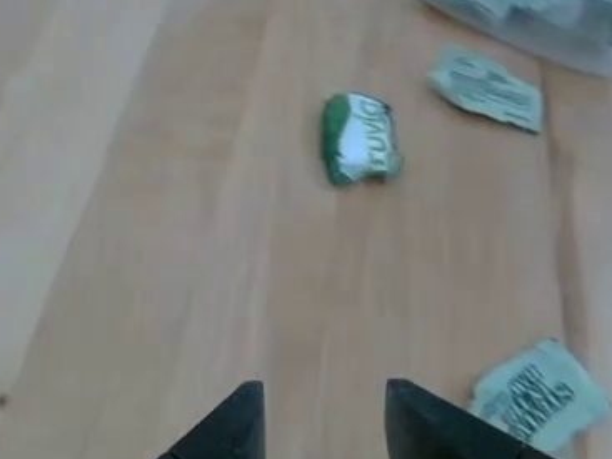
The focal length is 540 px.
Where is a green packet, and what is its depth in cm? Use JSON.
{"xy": [361, 156], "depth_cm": 21.9}
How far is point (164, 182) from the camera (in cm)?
20.6
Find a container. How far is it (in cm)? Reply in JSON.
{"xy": [597, 35], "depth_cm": 26.8}
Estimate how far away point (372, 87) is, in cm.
24.6
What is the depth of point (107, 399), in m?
0.17
